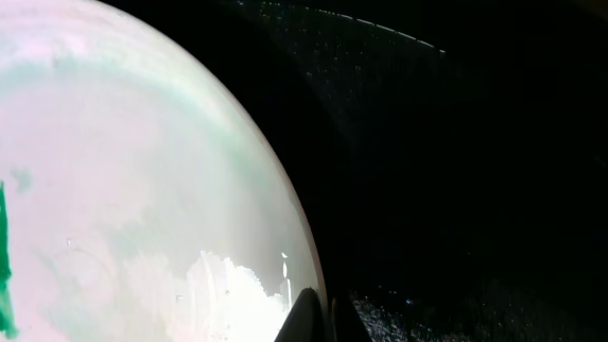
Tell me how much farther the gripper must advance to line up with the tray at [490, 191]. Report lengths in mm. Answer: The tray at [490, 191] is 14 mm ahead.
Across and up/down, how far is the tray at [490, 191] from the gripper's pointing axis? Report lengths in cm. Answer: It's 4.8 cm to the right and 3.1 cm up in the gripper's frame.
